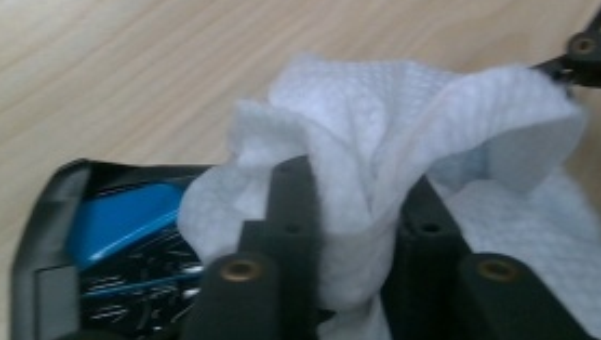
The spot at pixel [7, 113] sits 6.1 inches from the camera.
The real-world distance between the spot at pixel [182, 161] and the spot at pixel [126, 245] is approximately 1.8 inches.
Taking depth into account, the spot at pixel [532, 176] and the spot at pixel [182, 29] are 5.2 inches apart.
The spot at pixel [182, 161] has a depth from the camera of 6.1 inches.
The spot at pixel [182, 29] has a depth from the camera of 6.9 inches.
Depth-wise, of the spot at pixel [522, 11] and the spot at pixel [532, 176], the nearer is the spot at pixel [532, 176].
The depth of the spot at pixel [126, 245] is 4.5 inches.
